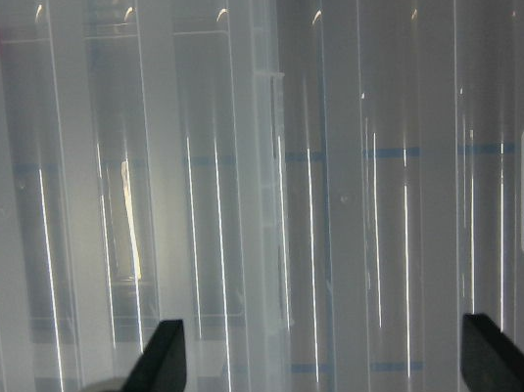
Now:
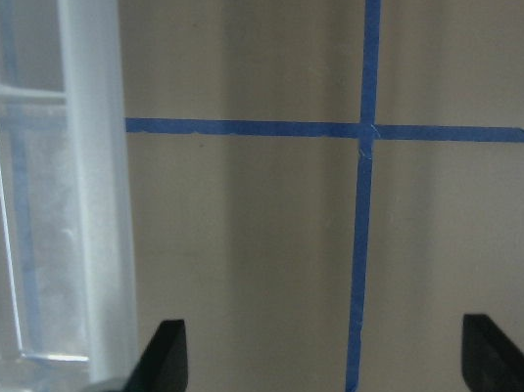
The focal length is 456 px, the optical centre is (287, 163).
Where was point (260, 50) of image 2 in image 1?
[484, 100]
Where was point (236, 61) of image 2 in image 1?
[469, 107]
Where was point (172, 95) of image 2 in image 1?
[428, 131]
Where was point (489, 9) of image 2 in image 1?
out of view
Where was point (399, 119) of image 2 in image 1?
out of view
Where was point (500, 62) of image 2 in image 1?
out of view
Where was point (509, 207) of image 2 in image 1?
out of view
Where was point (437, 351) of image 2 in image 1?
out of view
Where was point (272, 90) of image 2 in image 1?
[492, 124]
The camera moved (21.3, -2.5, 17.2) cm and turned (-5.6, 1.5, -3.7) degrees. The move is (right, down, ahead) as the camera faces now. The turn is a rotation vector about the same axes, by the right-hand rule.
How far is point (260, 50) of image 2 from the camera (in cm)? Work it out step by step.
Match in image 1: (484, 100)
Lens distortion: small
Without the rotation = (484, 100) rotated by (5.6, -1.5, 3.7) degrees = (478, 67)
Disparity in x = 478 − 260 = 218 px
Pixels from centre = 478 − 287 = 191 px
Depth = (focal length × move right − pixels from centre × move ahead) ÷ disparity = (456 × 21.3 − 191 × 17.2) ÷ 218 = (9712.8 − 3285.2) ÷ 218 = 6427.6 ÷ 218 = 29.5 cm
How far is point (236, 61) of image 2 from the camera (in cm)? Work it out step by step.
Match in image 1: (469, 107)
Lens distortion: small
Without the rotation = (469, 107) rotated by (5.6, -1.5, 3.7) degrees = (463, 74)
Disparity in x = 463 − 236 = 227 px
Pixels from centre = 463 − 287 = 176 px
Depth = (focal length × move right − pixels from centre × move ahead) ÷ disparity = (456 × 21.3 − 176 × 17.2) ÷ 227 = (9712.8 − 3027.2) ÷ 227 = 6685.6 ÷ 227 = 29.5 cm
